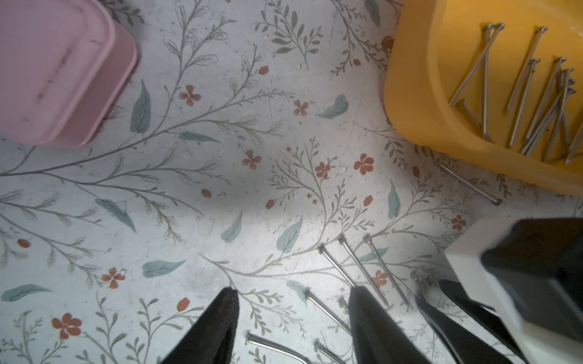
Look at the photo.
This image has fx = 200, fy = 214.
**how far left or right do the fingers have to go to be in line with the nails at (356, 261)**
That's 5.5 cm right.

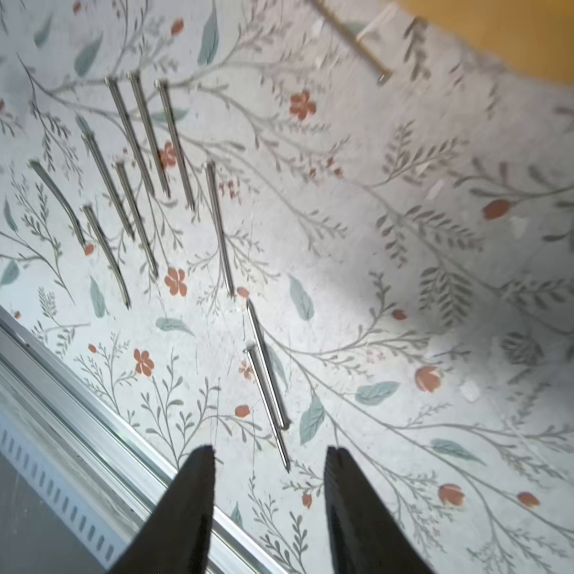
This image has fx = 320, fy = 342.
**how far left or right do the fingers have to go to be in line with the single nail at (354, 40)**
That's 3.8 cm right.

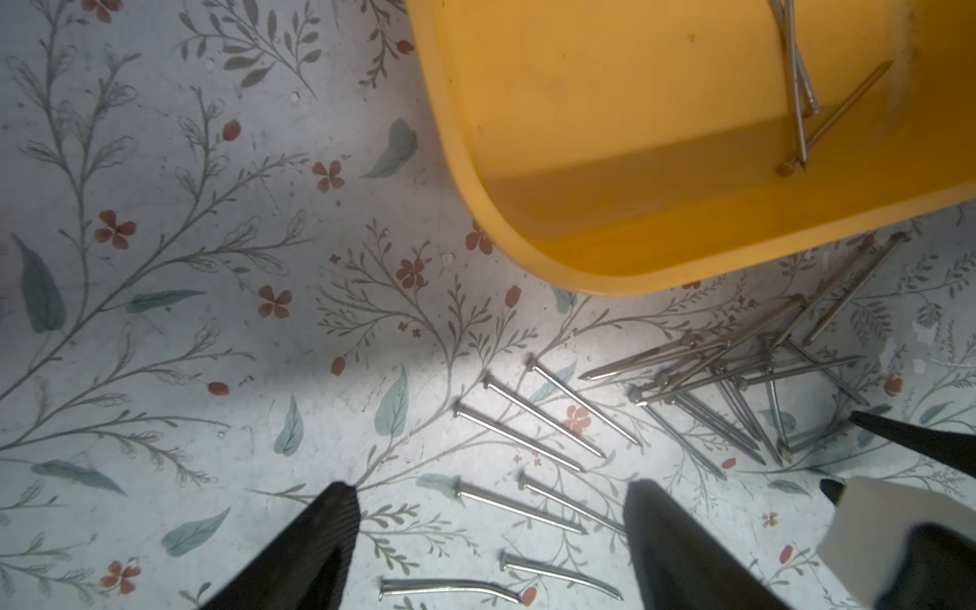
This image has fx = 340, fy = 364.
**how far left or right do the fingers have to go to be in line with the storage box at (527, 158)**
That's 1.8 cm right.

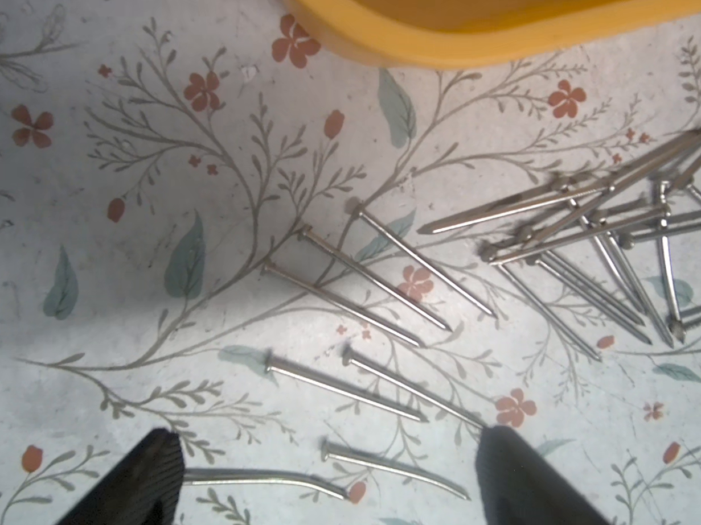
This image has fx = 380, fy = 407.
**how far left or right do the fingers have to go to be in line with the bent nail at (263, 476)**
That's 2.6 cm left.

